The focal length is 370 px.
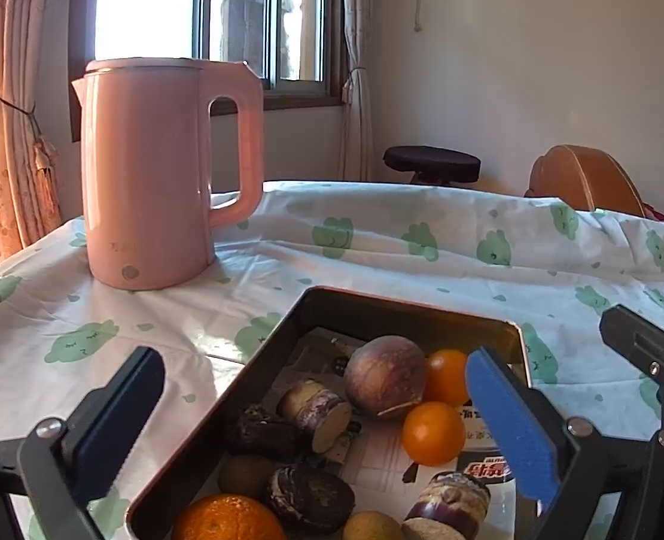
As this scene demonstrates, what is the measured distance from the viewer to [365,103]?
217.9 cm

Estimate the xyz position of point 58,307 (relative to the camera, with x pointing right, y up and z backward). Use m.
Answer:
(-0.249, -0.039, -0.266)

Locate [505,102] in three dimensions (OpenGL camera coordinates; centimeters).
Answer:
(116.5, 108.6, -204.5)

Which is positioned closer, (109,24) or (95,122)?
(95,122)

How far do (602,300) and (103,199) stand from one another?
50.9cm

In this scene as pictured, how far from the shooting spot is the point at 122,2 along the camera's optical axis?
0.809 meters

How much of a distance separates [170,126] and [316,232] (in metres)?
0.188

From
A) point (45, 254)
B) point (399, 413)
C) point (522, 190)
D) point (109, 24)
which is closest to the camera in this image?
point (399, 413)

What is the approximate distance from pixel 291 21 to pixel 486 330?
204.7cm

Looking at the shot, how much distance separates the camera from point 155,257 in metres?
0.308

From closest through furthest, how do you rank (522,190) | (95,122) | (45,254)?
(95,122) < (45,254) < (522,190)

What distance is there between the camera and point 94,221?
28.6cm

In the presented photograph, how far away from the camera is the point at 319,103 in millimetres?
1963

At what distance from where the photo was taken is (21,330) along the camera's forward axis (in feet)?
0.730

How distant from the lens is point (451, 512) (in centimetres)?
11.8

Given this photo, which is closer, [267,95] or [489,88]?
[267,95]

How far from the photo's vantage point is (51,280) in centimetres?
28.0

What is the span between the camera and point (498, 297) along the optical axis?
328mm

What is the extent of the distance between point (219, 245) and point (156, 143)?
0.497ft

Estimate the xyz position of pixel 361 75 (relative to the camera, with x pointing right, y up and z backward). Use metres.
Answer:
(0.200, 1.229, -2.084)

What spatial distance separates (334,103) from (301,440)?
2.242 meters

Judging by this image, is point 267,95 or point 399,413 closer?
point 399,413

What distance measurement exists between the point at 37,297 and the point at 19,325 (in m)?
0.040
